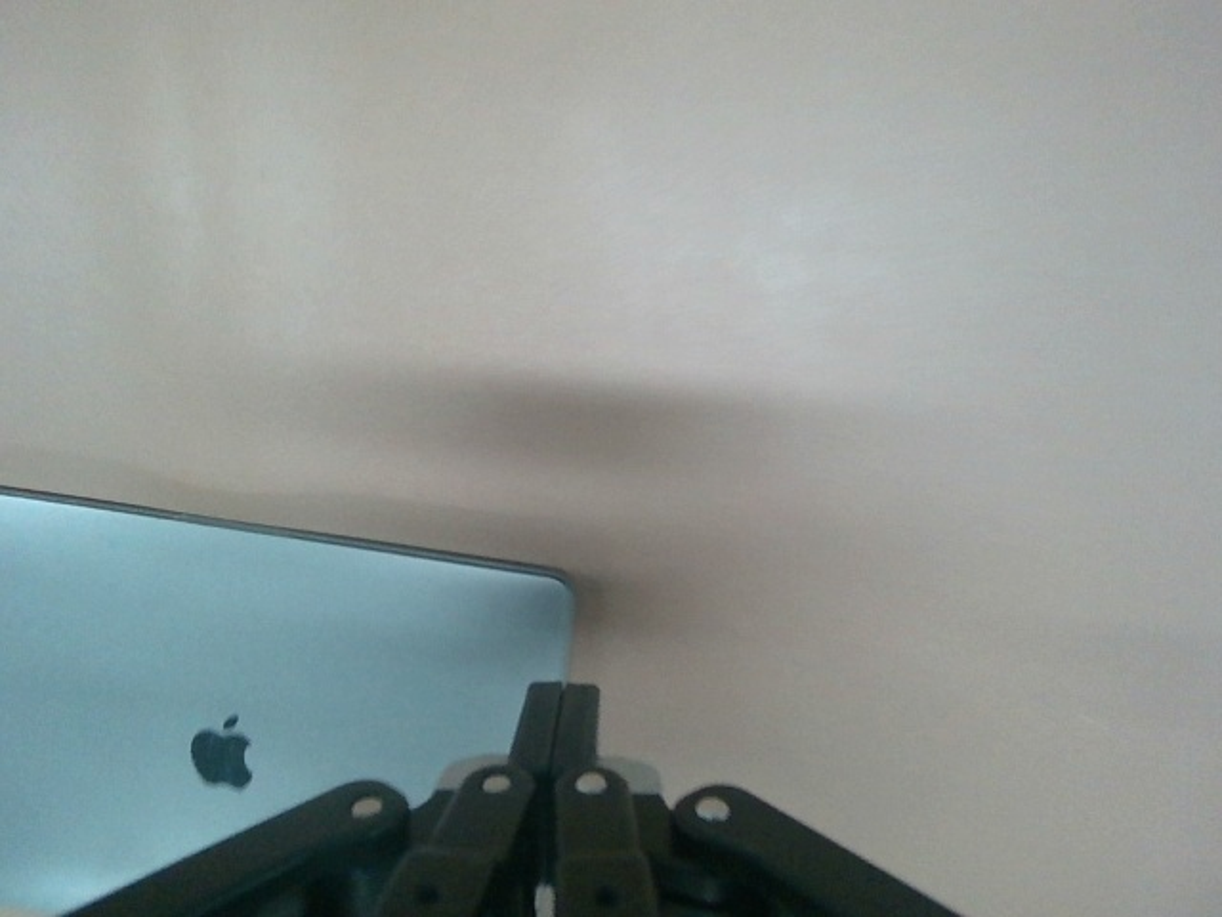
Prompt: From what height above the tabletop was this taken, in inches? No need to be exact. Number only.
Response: 12

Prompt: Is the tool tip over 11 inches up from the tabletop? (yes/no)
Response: no

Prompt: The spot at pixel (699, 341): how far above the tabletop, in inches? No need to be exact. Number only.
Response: 0

